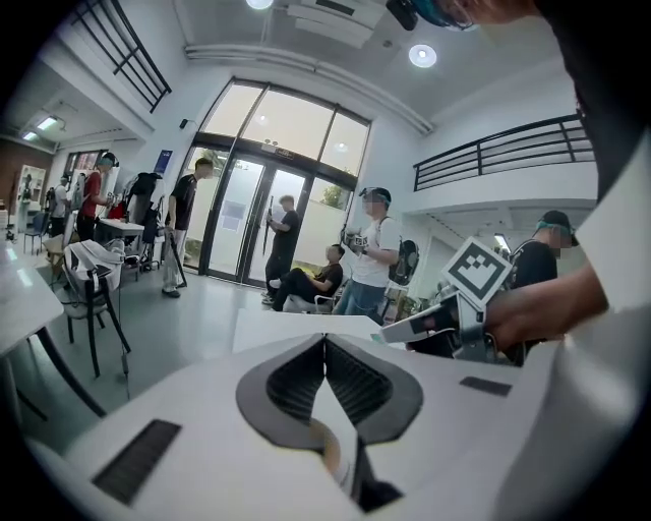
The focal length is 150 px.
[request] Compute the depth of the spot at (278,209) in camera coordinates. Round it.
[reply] 2.81 metres
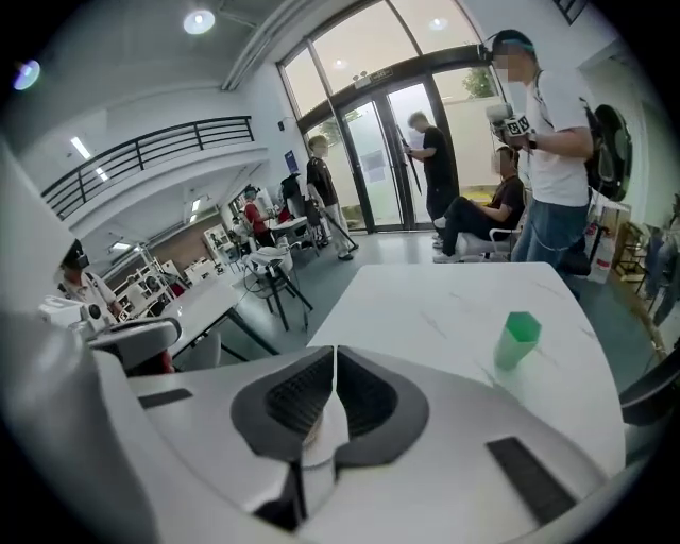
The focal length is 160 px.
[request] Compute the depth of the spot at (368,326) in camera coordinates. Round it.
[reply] 0.39 metres
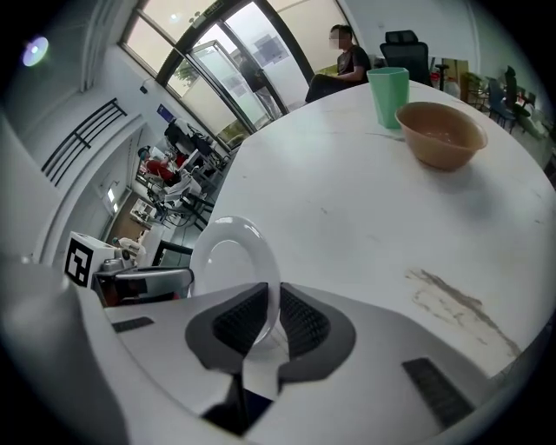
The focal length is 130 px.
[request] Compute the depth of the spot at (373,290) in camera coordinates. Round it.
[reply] 0.09 metres
